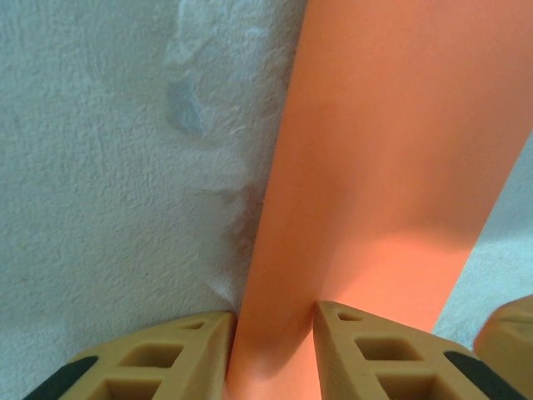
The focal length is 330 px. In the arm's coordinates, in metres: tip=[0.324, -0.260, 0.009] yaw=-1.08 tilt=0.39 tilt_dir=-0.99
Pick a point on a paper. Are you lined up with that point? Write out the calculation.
Paper: pixel (392, 150)
Spot straight below the gripper: (265, 316)
Offset right in the image ≈ 0.032 m
Offset up in the image ≈ 0.047 m
Image right, in the arm's axes = (cos(yaw), sin(yaw)) = (cos(-1.08), sin(-1.08)) = (0.471, -0.882)
Image up, in the arm's axes = (-sin(yaw), cos(yaw)) = (0.882, 0.471)
Move = offset right × image right + offset up × image up = 0.032 × (0.471, -0.882) + 0.047 × (0.882, 0.471) = (0.057, -0.006) m
Goal = tip + move = (0.324, -0.260) + (0.057, -0.006) = (0.381, -0.266) m
Distance to move = √(0.057² + (-0.006)²) = 0.057 m
Lined up (within 0.02 m)? 0.057 ≥ 0.02, so no
